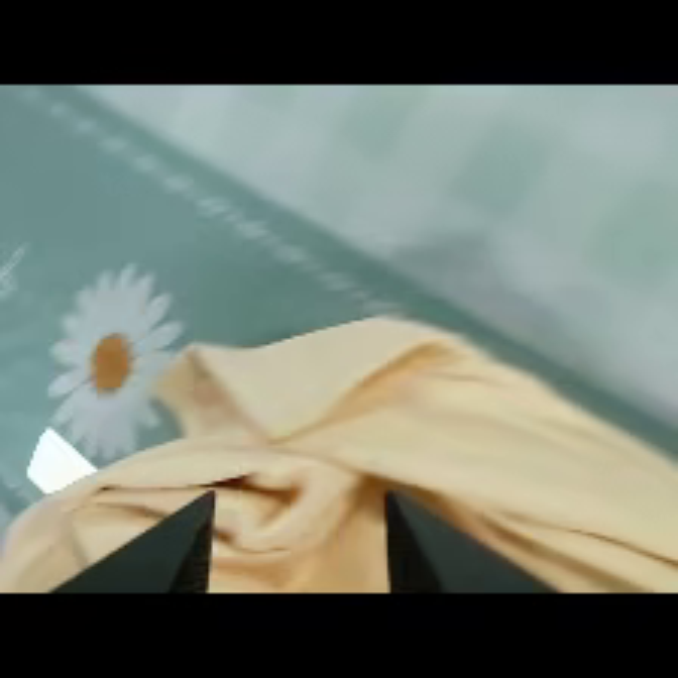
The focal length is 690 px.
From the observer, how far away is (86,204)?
49.5 centimetres

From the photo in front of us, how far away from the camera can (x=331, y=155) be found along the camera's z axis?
1.242ft

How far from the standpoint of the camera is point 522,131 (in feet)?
1.045

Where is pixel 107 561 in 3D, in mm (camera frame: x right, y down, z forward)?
(-38, 38, 143)

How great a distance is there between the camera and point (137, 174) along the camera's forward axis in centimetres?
46.5

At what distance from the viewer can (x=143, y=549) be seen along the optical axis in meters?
0.149

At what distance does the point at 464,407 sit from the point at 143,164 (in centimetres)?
27.4

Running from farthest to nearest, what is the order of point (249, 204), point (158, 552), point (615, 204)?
1. point (249, 204)
2. point (615, 204)
3. point (158, 552)

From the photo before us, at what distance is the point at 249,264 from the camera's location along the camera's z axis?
0.413 m

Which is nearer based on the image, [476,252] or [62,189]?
[476,252]

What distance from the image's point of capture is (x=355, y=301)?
37.3 cm

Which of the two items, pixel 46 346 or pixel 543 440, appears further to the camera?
pixel 46 346

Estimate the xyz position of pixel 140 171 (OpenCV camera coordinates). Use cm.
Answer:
(-10.2, -13.7, 46.3)

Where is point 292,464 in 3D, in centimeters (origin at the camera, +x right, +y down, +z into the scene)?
(-0.1, 4.3, 33.9)

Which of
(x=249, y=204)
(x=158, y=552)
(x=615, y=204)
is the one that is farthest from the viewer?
(x=249, y=204)

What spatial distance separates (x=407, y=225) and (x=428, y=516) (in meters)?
0.213

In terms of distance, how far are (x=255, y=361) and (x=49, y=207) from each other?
0.240 meters

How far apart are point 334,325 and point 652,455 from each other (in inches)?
6.65

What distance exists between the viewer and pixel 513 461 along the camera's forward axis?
12.24 inches

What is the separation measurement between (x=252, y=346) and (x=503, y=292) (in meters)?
0.153

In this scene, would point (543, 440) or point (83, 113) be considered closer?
point (543, 440)

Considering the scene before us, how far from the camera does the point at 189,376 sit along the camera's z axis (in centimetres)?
42.4

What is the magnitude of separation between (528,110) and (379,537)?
21.1 cm
